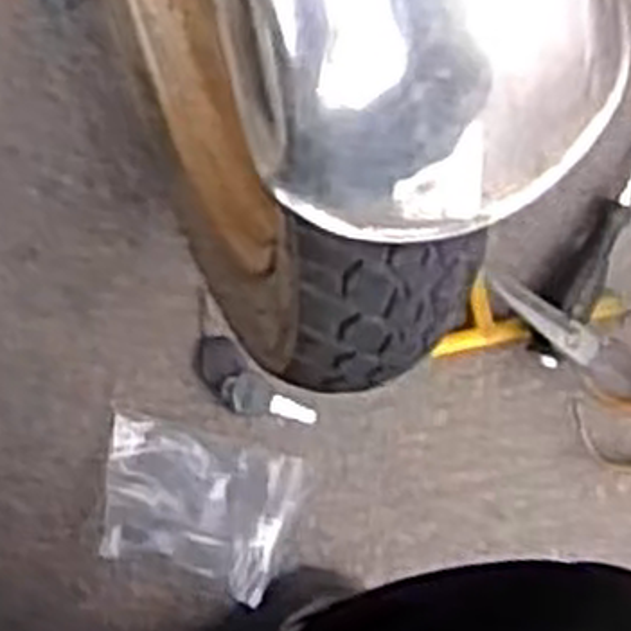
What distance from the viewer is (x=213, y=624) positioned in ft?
2.84

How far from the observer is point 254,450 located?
0.85m

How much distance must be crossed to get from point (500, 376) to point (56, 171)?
314mm

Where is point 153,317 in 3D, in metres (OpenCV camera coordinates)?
(-0.101, 0.001, 0.855)

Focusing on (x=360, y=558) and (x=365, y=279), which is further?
(x=360, y=558)

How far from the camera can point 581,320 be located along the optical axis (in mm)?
871

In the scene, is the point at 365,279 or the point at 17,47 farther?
the point at 17,47

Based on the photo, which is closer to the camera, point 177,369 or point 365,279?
point 365,279

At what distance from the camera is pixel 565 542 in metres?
0.93

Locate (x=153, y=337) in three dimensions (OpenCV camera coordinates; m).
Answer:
(-0.102, 0.014, 0.854)

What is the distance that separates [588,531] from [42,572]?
14.23 inches

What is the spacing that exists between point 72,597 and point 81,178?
0.849ft

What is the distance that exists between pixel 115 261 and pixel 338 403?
0.555 feet

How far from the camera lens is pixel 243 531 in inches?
32.72

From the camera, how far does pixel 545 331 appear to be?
2.780 feet

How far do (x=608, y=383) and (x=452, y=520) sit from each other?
14.2 centimetres

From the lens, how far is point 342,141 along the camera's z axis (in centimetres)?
41.8

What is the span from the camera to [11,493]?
0.82 metres

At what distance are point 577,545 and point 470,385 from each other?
13.1 centimetres

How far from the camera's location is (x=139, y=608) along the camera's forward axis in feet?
2.77

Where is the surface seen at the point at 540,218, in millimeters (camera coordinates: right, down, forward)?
(140, -60, 893)
